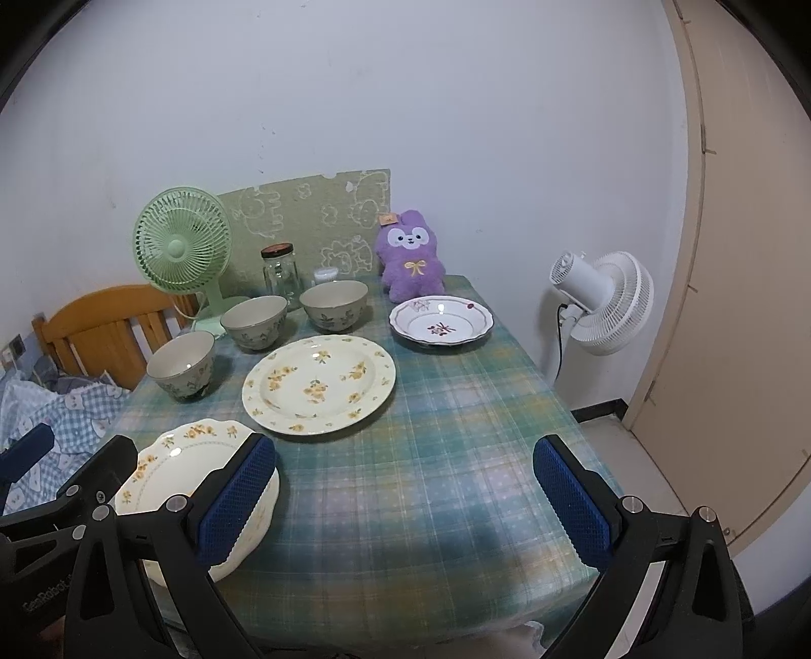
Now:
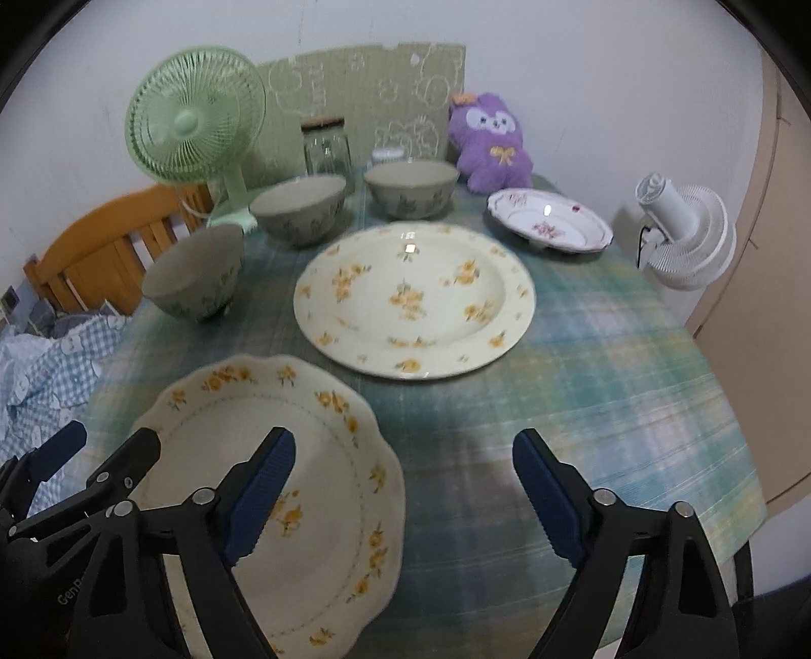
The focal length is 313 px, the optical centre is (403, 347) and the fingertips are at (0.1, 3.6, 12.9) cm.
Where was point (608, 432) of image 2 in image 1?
[438, 474]
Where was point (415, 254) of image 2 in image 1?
[326, 358]
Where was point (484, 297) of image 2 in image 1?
[363, 387]
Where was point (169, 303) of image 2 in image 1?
[165, 383]
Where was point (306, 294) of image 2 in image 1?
[250, 385]
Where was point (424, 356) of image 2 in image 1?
[307, 422]
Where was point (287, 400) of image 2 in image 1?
[231, 446]
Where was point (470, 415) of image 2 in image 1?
[338, 460]
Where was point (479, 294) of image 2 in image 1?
[362, 385]
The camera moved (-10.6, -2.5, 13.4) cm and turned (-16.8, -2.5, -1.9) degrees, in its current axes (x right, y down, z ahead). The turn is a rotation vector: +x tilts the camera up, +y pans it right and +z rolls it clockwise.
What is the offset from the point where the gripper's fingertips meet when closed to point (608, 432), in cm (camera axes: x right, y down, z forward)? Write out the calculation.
Same point in image 1: (438, 474)
Lens distortion: too large to triangulate
Depth ≈ 19.2 cm
Right of the camera ≈ 15.4 cm
Down from the camera ≈ 6.4 cm
From the fingertips = (right, down, depth) - fingertips = (15.4, 6.4, 19.2) - (0.1, 3.6, 12.9) = (15.3, 2.8, 6.3) cm
Between the fingers? no
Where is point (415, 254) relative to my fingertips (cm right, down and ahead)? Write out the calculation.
Same point in image 1: (326, 358)
Lens distortion: small
Corrected for the turn = (326, 358) rotated by (16.8, 2.5, 1.9) degrees = (339, 262)
Shift in x = 339 - 415 = -76 px
Pixels from centre = 339 - 403 = -64 px
Depth = (focal length * move right - pixels from centre * move ahead) / shift = (313 * (-10.6) - (-64) * 13.4) / (-76) = (-3317.8 - (-857.6)) / (-76) = -2460.2 / (-76) = 32.4 cm
Right of the camera ≈ 1.3 cm
Down from the camera ≈ -10.0 cm
From the fingertips = (right, down, depth) - fingertips = (1.3, -10.0, 32.4) - (0.1, 3.6, 12.9) = (1.2, -13.6, 19.5) cm
Between the fingers? no
